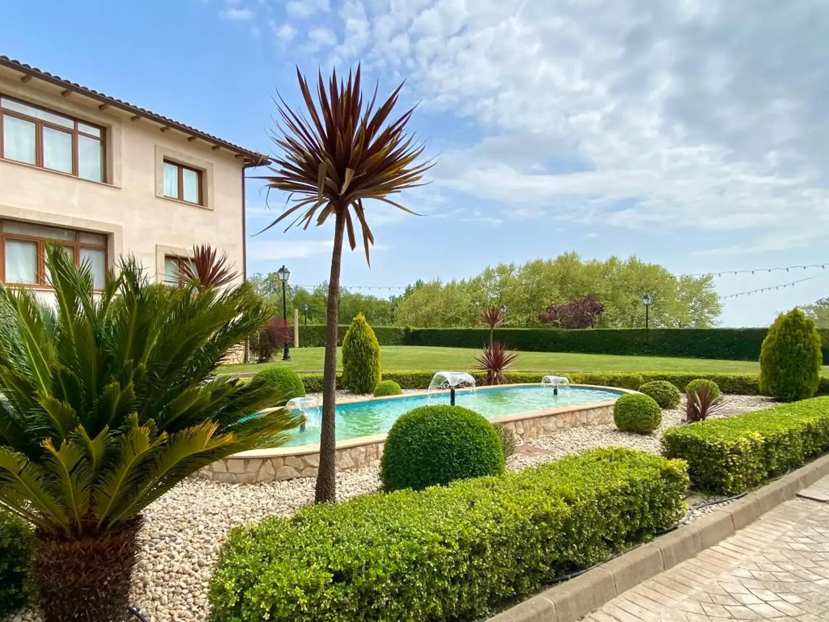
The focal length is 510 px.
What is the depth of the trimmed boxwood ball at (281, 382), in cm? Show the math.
Opposite edges: (261, 369), (303, 396)
True size ≈ 30.6 cm
Size in pixels = √((303 - 261)² + (396 - 369)²) = 50 px
Distance = focal length · true size / size in pixels = 510 · 30.6 / 50 = 312.1 cm
